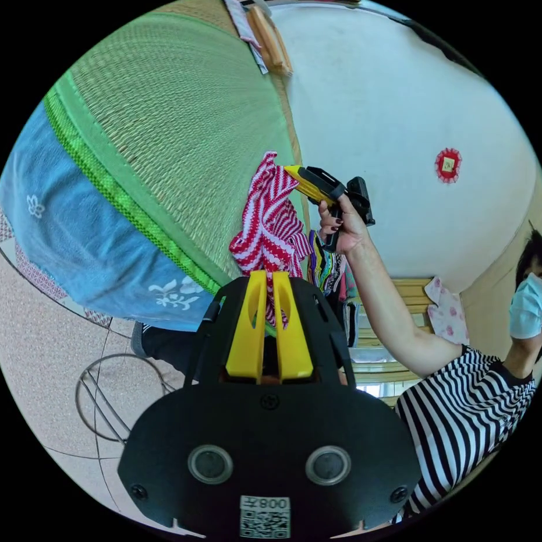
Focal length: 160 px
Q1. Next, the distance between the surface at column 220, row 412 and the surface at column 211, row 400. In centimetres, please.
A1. About 0.6 centimetres

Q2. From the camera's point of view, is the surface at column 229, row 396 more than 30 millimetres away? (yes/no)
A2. Yes

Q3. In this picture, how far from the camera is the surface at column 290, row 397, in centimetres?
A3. About 4.6 centimetres

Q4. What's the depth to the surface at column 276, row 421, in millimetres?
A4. About 39 millimetres

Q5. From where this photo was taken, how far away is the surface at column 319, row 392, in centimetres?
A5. About 4.7 centimetres

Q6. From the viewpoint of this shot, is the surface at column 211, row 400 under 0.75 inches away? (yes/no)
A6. No

